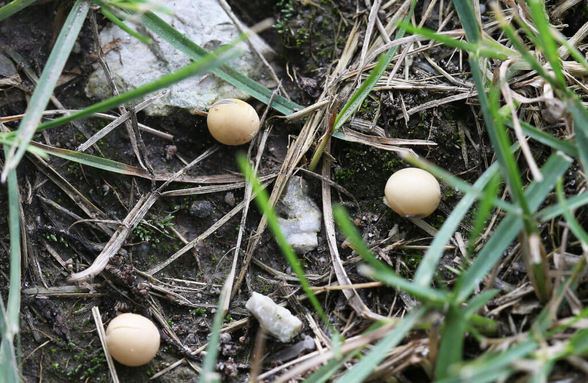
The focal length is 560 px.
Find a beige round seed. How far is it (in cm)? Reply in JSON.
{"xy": [413, 192], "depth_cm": 7.4}
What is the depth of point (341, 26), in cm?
8.9
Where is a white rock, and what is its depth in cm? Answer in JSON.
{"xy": [298, 216], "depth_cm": 8.3}
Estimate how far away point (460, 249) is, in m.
0.08
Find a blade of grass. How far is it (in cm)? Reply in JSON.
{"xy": [144, 89], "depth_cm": 5.8}
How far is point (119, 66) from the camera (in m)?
0.09
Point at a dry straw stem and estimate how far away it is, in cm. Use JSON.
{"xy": [247, 202], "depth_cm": 8.2}
